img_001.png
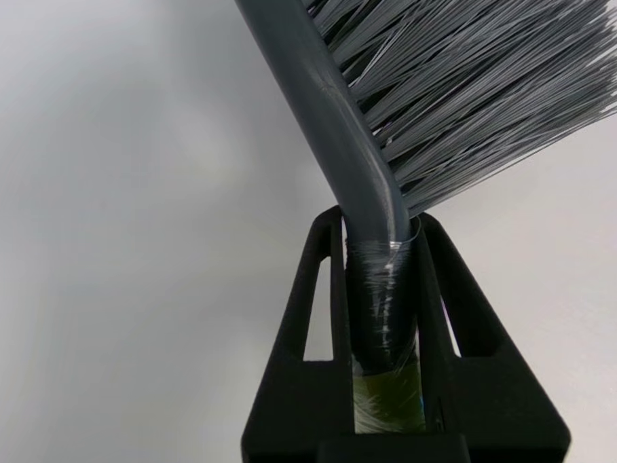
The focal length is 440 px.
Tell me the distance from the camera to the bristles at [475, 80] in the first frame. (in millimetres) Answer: 114 millimeters
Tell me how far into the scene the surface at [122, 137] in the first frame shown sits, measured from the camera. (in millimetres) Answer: 224 millimeters
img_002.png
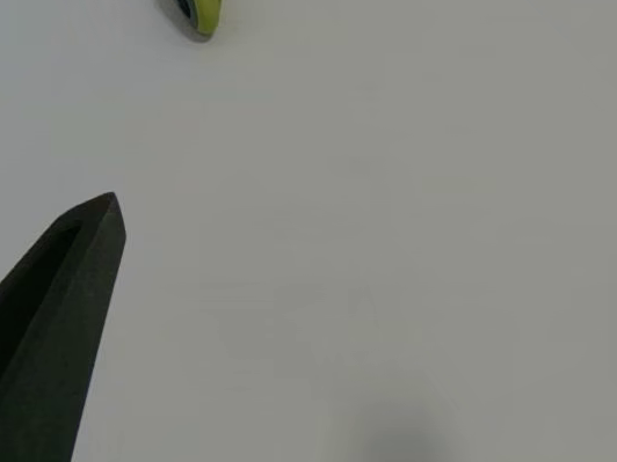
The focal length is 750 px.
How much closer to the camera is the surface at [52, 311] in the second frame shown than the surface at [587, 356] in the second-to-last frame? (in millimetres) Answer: 92 millimeters
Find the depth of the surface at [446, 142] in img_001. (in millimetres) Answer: 117 millimeters
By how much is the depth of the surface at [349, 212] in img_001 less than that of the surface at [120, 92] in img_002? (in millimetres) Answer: 234 millimeters
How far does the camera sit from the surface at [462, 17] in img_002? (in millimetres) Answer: 389 millimeters
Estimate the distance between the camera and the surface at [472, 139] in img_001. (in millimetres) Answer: 117 millimeters
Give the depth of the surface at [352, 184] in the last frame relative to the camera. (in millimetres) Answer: 288 millimeters
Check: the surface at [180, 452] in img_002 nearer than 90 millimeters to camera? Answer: No
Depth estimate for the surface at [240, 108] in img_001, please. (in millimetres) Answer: 219 millimeters
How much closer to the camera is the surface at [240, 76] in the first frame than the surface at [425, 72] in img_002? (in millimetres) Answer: 127 millimeters
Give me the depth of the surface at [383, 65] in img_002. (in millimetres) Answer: 356 millimeters
